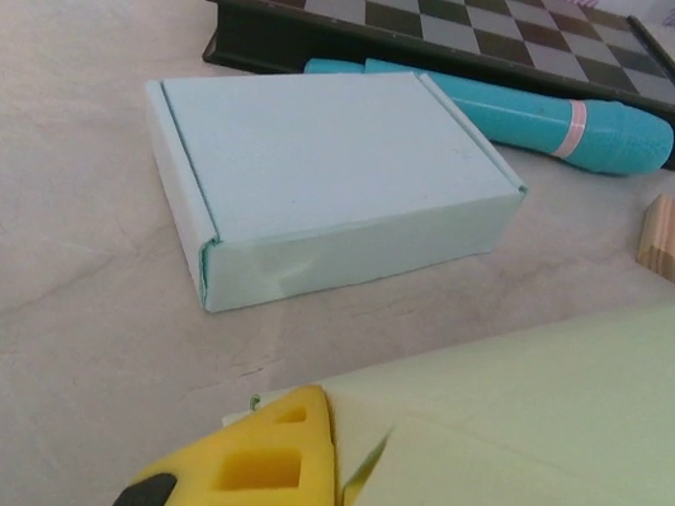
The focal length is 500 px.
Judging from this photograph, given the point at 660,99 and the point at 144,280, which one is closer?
the point at 144,280

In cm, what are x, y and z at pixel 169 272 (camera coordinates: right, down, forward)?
(-7.0, 0.8, 20.8)

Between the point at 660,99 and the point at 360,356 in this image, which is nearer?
the point at 360,356

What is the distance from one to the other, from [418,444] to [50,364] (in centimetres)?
15.0

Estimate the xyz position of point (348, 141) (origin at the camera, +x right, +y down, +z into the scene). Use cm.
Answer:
(0.5, -5.1, 22.5)

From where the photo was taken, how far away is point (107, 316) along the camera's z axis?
18.8cm

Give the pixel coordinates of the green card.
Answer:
(570, 411)

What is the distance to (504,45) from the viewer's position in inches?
13.51

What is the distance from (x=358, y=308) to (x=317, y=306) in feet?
0.059

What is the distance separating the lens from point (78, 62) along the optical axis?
28.8cm

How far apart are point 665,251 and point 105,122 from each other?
0.310m

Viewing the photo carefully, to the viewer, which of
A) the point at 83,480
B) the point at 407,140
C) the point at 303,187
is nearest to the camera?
the point at 83,480

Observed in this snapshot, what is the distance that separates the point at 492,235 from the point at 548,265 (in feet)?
0.133

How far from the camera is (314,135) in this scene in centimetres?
22.2

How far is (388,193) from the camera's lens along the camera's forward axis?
8.19 inches

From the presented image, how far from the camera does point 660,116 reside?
33.3 centimetres

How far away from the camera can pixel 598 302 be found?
0.834 ft

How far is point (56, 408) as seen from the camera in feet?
0.535
